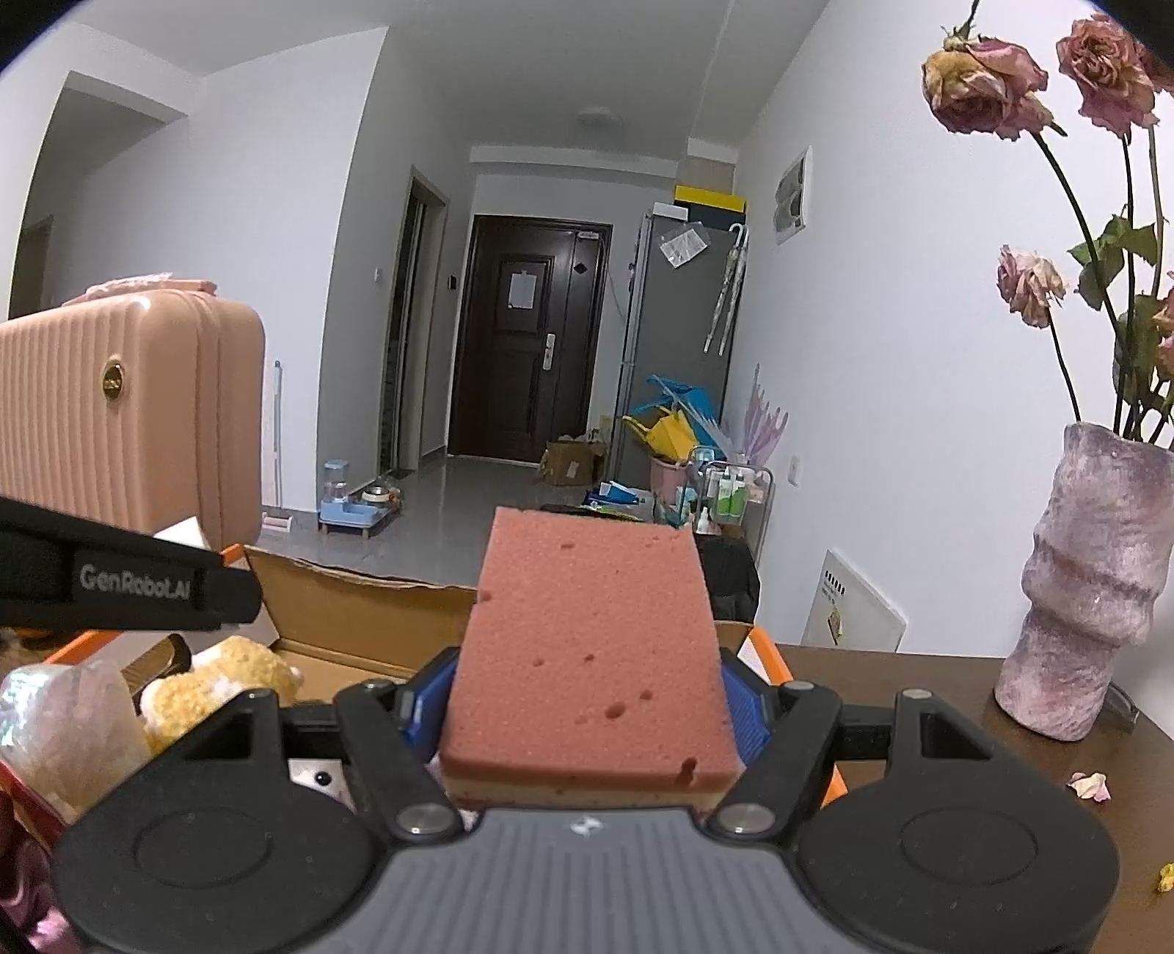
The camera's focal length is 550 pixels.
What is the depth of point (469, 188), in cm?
384.8
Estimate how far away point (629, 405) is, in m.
2.762
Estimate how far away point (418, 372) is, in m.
3.584
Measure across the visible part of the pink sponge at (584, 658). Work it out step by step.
Actual span: about 6.2 cm
Edge pixels: (460, 657), (719, 661)
Span in pixels = sqrt((719 - 460)^2 + (661 - 657)^2) = 259 px
